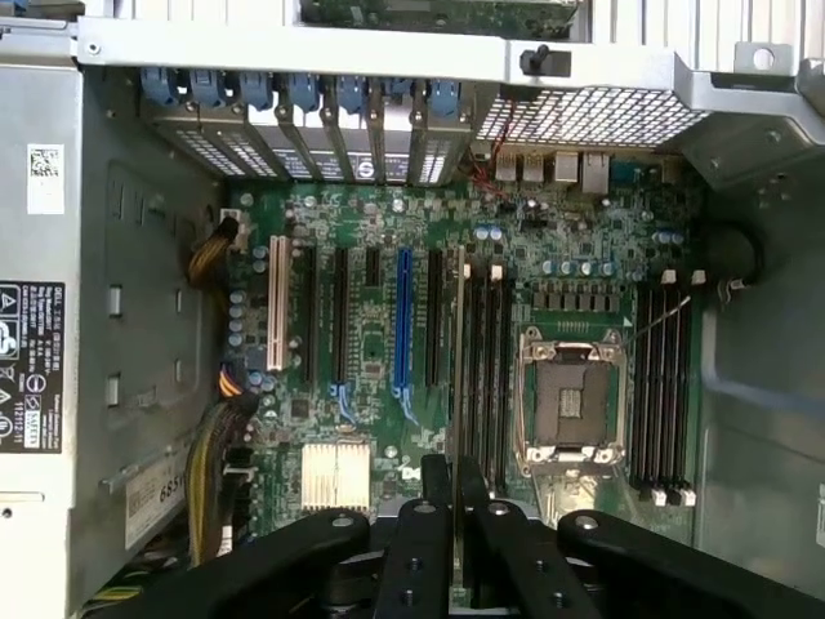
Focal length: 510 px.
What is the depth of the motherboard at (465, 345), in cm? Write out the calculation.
Physical span ≈ 31.9 cm
Opposite edges: (226, 342), (698, 349)
Span in pixels = √((698 - 226)² + (349 - 342)²) = 472 px
Distance = focal length × physical span / span in pixels = 510 × 31.9 / 472 = 34.5 cm
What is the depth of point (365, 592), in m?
0.098
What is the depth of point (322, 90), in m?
0.221
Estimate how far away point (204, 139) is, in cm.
25.1
